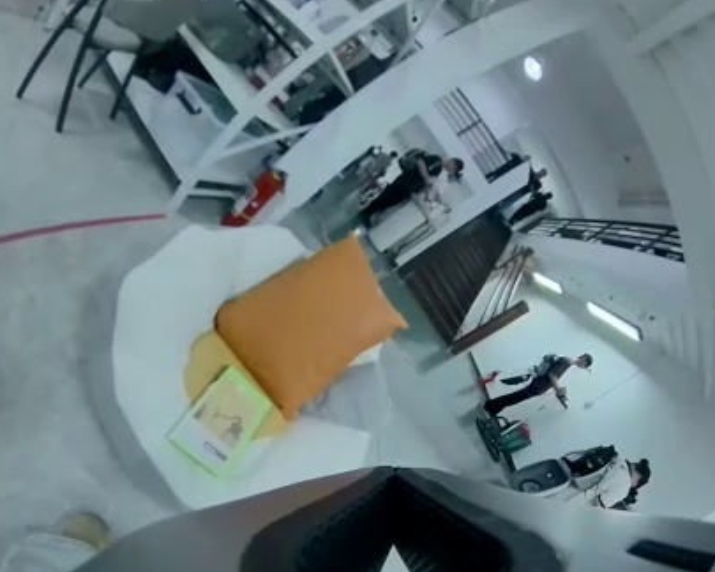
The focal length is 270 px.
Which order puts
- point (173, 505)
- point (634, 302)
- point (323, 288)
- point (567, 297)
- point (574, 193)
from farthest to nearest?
point (574, 193), point (567, 297), point (634, 302), point (323, 288), point (173, 505)

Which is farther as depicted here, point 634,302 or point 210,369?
point 634,302

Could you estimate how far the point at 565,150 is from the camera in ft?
15.298

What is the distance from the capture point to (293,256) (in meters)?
0.876

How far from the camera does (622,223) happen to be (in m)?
3.115

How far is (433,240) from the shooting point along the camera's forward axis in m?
3.231

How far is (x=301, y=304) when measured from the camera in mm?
763

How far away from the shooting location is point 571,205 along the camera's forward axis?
4897 mm

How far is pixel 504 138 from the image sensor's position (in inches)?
206.43

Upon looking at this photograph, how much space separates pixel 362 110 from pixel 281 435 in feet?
5.076

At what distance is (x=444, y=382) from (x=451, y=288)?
4.542 ft

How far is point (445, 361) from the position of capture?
3.616 meters

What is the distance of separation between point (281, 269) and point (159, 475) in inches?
24.89

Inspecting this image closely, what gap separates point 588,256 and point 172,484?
455.7 cm

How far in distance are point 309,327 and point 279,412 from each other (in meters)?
0.272

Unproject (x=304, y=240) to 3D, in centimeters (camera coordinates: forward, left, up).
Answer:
(176.1, 34.4, 29.6)

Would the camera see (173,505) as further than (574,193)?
No

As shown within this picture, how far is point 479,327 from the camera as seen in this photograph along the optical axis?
11.478 ft

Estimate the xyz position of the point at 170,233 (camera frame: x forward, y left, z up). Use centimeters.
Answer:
(114.9, 86.8, 26.5)

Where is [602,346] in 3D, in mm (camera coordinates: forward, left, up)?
(2841, -3505, -745)

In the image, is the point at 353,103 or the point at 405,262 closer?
the point at 353,103

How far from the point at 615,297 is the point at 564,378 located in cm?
142.6

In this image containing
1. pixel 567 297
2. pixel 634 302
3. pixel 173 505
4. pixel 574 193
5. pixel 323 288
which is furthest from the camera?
pixel 574 193
